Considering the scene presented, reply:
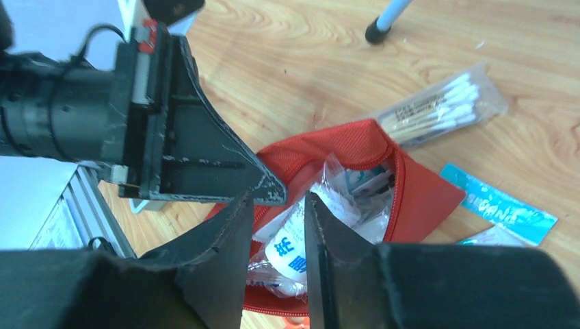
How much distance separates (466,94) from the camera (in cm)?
22.6

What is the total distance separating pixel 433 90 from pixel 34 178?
0.668 metres

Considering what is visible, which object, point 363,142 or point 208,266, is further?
point 363,142

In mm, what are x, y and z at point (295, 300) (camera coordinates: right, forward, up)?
(5, 183, -86)

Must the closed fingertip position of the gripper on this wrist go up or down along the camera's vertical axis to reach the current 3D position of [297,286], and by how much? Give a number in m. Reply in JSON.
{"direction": "down", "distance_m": 0.057}

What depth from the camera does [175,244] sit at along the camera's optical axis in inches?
3.26

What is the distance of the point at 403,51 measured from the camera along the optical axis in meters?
0.282

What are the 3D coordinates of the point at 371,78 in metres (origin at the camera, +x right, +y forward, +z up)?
(0.084, 0.293, 0.084)

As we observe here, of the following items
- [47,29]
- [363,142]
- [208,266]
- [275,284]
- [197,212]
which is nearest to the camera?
[208,266]

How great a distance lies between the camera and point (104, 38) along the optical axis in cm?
48.2

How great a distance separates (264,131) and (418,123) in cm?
17.5

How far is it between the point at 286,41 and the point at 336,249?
340 mm

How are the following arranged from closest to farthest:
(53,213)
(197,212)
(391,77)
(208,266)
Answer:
(208,266), (391,77), (197,212), (53,213)

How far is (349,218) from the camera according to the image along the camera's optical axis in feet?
0.561

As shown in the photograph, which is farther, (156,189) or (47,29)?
(47,29)

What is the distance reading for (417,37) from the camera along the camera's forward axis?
0.278 metres

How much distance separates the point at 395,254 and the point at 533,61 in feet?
0.901

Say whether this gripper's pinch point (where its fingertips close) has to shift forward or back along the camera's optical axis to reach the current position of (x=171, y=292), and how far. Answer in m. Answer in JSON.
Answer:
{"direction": "back", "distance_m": 0.097}

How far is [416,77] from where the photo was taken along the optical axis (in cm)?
26.9

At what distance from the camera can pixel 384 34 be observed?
28.2cm

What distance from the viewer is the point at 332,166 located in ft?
0.550

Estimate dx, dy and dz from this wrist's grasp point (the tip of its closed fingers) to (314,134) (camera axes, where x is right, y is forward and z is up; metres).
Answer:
(0.021, 0.013, 0.034)

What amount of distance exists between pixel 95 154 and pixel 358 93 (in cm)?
23.2

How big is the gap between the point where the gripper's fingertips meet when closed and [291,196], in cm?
5.0

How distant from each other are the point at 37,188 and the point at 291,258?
0.617 m

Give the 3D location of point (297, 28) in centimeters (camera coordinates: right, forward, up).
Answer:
(1.3, 36.4, 16.7)

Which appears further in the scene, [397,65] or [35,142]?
[397,65]
